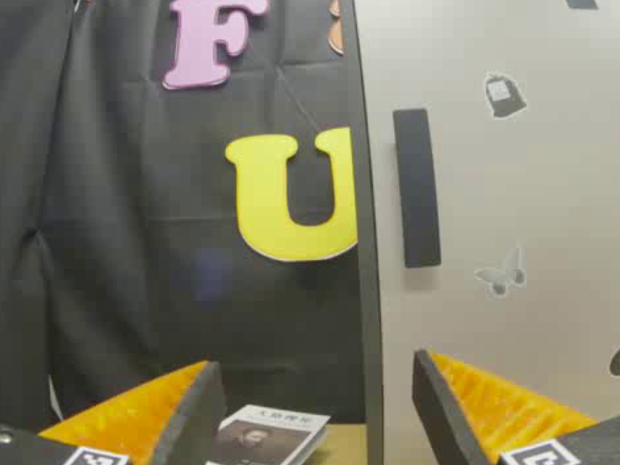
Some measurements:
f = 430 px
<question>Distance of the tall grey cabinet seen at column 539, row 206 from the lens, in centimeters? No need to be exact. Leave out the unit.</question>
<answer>35</answer>
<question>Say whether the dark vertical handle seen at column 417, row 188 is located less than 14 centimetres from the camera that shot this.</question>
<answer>no</answer>
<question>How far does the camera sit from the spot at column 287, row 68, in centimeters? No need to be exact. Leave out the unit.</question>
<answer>100</answer>
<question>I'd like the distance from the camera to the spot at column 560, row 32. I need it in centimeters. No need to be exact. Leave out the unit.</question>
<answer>33</answer>
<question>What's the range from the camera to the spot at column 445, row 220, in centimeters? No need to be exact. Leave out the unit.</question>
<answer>36</answer>
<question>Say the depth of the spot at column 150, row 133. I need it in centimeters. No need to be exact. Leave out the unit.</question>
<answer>102</answer>
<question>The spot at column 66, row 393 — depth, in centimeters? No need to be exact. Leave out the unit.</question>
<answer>96</answer>
